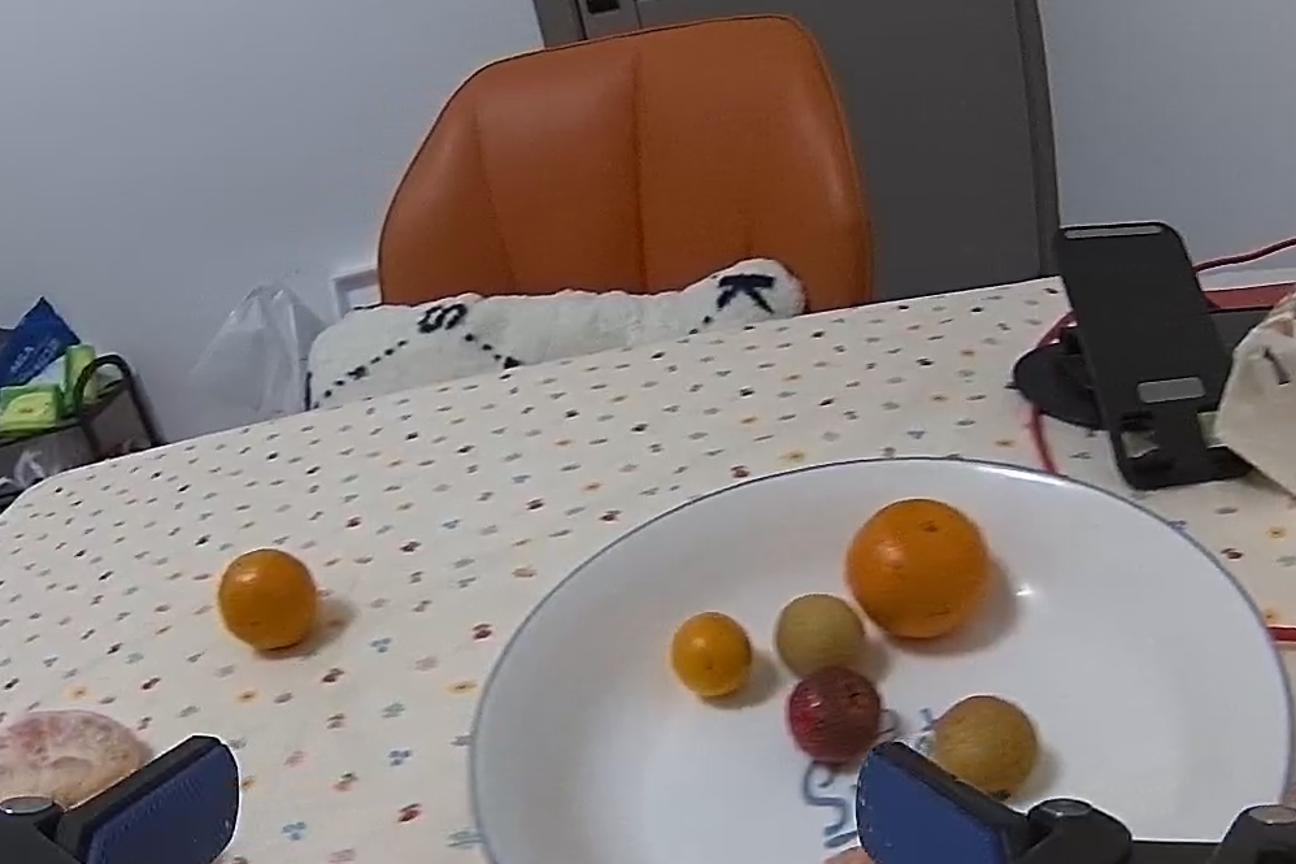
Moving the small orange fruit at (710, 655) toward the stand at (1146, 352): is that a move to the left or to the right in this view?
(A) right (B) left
A
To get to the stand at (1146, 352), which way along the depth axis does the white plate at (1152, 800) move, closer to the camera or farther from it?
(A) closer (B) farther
B
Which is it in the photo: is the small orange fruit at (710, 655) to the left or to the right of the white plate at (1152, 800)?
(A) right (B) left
B
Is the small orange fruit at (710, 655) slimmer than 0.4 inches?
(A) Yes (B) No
B
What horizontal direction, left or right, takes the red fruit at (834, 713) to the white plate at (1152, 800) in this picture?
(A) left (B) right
B
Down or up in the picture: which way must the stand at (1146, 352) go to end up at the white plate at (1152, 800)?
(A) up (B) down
B
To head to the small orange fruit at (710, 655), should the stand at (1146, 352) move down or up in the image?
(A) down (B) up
A
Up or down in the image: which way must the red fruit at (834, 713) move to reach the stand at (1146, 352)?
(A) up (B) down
A
